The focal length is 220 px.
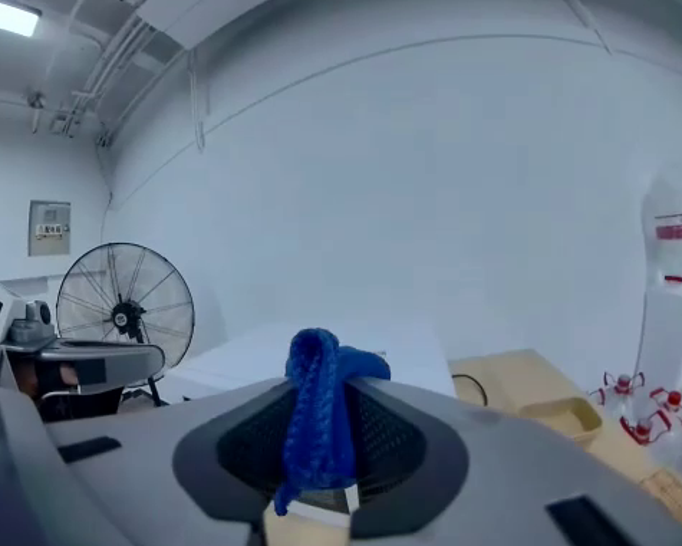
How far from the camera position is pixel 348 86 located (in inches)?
34.83

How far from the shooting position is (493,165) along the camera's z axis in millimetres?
734

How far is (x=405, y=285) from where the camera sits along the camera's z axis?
864mm

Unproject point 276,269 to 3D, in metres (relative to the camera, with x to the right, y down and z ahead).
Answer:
(-0.318, -0.018, 1.043)

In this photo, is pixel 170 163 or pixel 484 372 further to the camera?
pixel 170 163

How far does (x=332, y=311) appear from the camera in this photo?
96.2 cm

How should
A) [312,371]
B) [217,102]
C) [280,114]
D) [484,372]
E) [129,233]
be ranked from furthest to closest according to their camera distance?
[129,233] → [217,102] → [280,114] → [484,372] → [312,371]

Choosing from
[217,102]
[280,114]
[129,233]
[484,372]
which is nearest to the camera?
[484,372]

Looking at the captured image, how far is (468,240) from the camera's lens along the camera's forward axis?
78.4 cm

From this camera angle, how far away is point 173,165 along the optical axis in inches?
51.35

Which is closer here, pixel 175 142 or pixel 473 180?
pixel 473 180

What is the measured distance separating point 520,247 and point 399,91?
33.38 inches

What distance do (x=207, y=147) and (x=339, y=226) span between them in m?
1.11

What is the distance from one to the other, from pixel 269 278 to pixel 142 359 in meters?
0.95

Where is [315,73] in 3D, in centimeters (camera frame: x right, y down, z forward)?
(-12.3, -107.8, 93.1)

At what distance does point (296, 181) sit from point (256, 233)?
33.6cm

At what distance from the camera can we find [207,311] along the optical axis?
122.0cm

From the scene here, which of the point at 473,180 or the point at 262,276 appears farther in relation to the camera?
the point at 262,276

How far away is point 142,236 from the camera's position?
1470 mm

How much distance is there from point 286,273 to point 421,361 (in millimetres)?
852

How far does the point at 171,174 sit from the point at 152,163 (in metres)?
0.41

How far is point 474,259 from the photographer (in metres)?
0.78

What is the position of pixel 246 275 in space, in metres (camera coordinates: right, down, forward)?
(-0.508, 0.011, 1.102)
